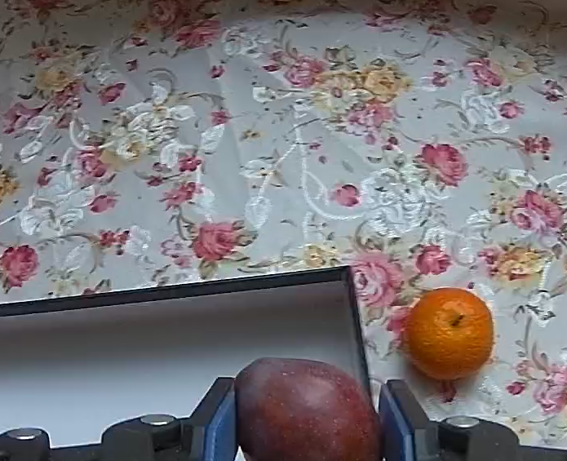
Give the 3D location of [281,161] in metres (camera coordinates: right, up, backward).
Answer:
(-0.001, 0.037, -0.326)

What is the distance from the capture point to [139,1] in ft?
1.22

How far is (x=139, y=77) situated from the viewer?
362 millimetres

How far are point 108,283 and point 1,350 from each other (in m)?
0.07

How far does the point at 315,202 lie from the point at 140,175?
0.324 ft

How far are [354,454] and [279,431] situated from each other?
0.65 inches

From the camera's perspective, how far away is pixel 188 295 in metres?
0.26

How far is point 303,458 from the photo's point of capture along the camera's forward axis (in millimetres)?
120

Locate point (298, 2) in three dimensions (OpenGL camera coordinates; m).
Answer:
(0.008, 0.147, -0.375)

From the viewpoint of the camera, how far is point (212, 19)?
376 mm

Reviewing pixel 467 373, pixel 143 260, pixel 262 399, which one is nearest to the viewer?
pixel 262 399

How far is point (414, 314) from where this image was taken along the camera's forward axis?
0.861 ft

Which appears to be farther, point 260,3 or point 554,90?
point 260,3

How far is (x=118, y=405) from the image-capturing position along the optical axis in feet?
0.90

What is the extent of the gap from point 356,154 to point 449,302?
0.341 feet

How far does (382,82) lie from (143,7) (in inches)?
6.41

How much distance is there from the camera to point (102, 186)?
13.07 inches

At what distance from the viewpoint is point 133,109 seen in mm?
352

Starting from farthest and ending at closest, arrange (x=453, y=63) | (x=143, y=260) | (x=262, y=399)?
(x=453, y=63) → (x=143, y=260) → (x=262, y=399)

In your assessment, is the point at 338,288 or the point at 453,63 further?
the point at 453,63

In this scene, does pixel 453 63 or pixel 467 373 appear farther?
pixel 453 63

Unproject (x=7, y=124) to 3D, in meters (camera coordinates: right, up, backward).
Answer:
(-0.179, 0.069, -0.364)

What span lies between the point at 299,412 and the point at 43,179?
0.874 ft
